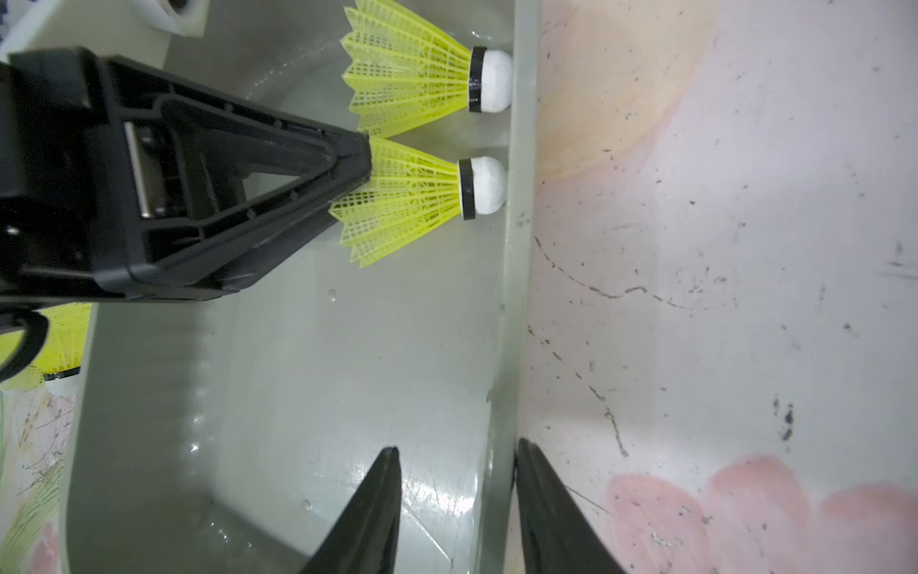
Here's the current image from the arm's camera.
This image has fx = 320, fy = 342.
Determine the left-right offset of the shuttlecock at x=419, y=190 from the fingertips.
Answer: 17 mm to the left
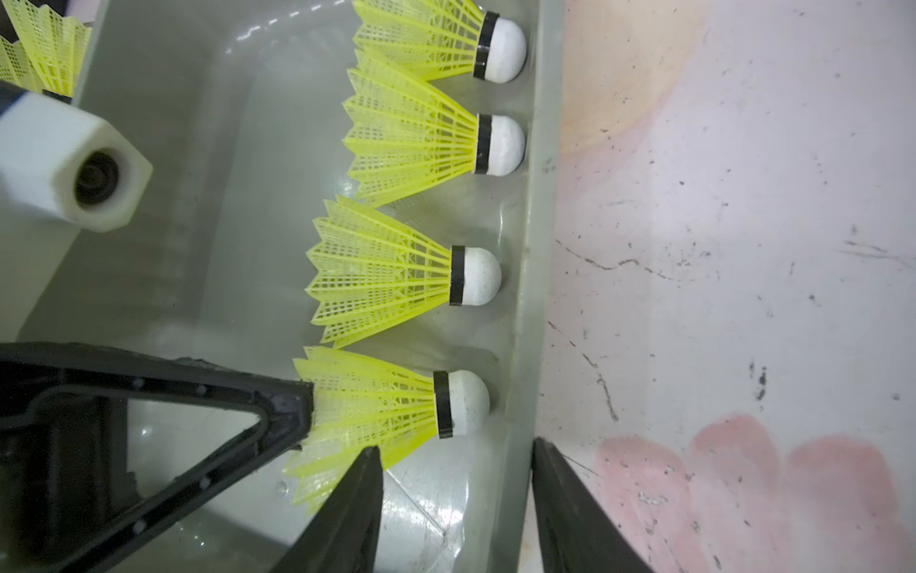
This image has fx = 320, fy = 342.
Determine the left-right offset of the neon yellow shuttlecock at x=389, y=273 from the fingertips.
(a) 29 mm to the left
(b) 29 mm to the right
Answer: (a) 29 mm to the left
